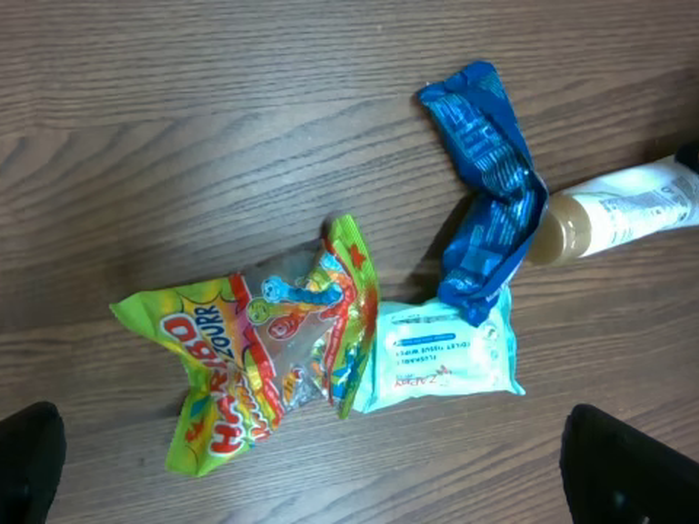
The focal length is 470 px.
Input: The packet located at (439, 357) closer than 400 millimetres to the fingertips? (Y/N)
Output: Y
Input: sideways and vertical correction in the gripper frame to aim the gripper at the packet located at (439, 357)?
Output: right: 93 millimetres, down: 133 millimetres
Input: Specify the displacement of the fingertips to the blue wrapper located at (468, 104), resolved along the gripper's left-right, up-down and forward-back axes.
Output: right: 108 millimetres, up: 29 millimetres, forward: 261 millimetres
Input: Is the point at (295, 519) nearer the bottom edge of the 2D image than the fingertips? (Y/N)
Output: Y
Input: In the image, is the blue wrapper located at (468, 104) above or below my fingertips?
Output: above
